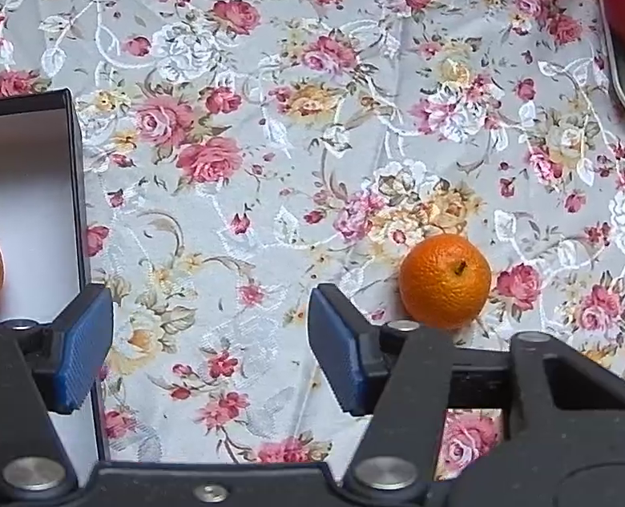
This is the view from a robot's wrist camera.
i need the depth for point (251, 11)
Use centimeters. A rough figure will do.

Around 31 centimeters

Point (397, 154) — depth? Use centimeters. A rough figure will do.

Around 29 centimeters

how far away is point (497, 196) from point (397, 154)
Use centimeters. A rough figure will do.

Around 6 centimeters

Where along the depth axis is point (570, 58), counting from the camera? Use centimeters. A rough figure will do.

Around 34 centimeters

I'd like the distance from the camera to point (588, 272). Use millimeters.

Around 294 millimeters

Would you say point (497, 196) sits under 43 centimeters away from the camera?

Yep

